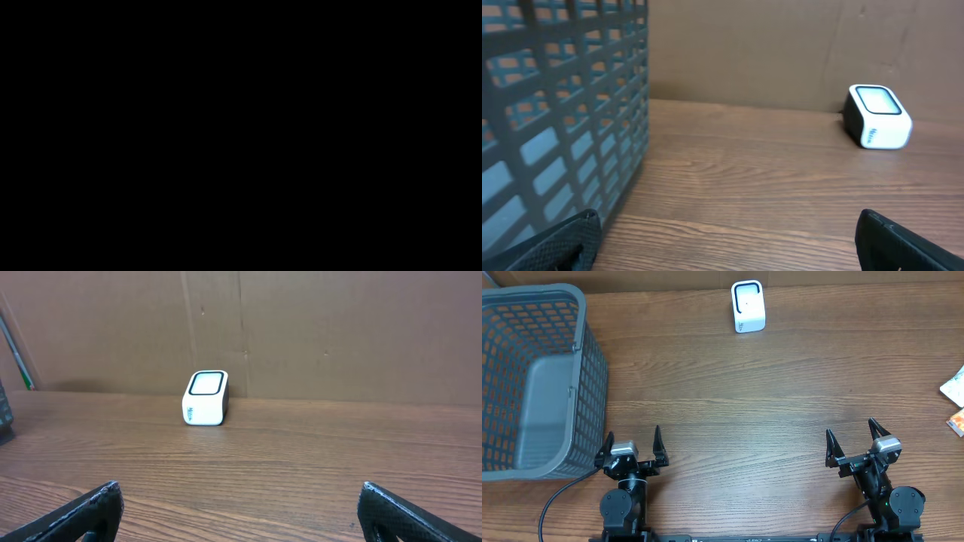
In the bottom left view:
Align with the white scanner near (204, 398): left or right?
Relative to the end effector, the white scanner near (204, 398) falls on the left.
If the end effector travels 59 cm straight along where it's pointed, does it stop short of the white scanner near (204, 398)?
No
